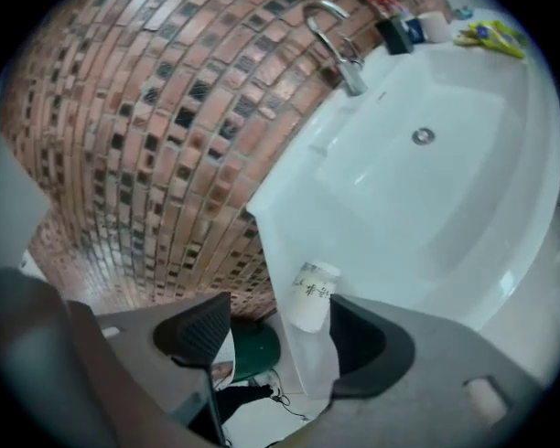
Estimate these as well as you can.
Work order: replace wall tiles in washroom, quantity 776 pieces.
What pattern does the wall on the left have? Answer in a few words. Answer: Reddish and dark bricks
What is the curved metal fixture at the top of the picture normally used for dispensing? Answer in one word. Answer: Water
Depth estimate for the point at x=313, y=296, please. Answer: roughly 6.3 in
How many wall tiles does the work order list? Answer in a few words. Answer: 776 pieces
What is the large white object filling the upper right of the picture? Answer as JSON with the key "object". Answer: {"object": "sink"}
